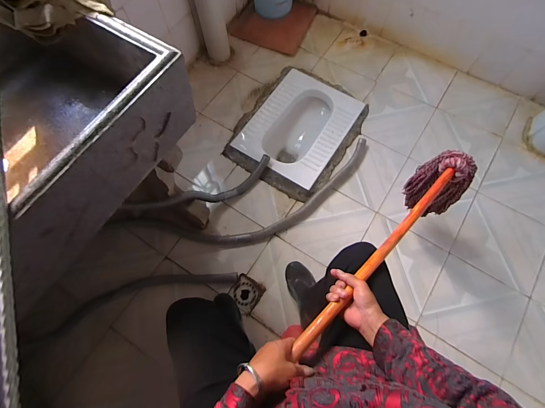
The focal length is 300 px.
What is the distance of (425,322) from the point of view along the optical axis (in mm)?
1083

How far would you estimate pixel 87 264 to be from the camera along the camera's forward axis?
1.09 metres

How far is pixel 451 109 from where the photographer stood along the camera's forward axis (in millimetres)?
1391

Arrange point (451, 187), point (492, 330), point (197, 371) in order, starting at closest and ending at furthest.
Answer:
point (197, 371) → point (451, 187) → point (492, 330)

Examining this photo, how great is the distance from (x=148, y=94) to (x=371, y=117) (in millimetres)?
1110

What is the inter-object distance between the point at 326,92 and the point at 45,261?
126.0 cm

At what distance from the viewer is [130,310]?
113.6cm

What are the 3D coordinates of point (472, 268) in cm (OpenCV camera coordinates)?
(75.1, 24.4, 114.4)

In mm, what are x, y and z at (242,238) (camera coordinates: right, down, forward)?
(-117, 135, 1193)

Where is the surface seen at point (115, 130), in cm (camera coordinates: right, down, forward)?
(-26.8, -12.7, 52.0)

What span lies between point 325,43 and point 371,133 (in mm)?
562

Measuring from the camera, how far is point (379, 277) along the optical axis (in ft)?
2.17

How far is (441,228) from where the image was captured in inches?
47.67

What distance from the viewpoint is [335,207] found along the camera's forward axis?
4.111ft

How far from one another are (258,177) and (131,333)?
764mm

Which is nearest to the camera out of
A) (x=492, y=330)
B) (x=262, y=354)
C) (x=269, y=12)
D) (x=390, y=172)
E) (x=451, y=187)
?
(x=262, y=354)

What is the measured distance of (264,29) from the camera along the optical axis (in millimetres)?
1575

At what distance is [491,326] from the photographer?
1.08 m

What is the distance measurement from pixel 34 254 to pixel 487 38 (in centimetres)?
174.0

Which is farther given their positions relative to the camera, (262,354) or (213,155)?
(213,155)

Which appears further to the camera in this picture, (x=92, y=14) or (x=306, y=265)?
(x=306, y=265)

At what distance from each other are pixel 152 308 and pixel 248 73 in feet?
3.75

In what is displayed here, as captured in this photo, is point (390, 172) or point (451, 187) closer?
point (451, 187)
